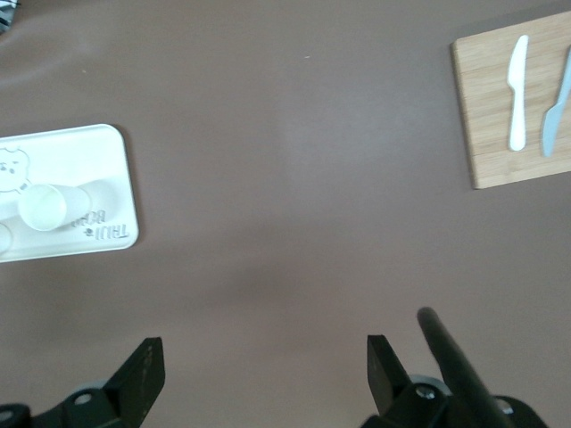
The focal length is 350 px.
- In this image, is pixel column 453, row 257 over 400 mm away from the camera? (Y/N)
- Y
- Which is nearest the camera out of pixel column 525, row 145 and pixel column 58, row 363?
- pixel column 525, row 145
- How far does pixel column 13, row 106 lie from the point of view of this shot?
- 606 mm
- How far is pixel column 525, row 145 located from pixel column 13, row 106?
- 871 mm
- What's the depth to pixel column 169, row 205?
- 608 mm
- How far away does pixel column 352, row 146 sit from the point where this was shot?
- 574 mm
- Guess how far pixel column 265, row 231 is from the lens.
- 601 mm
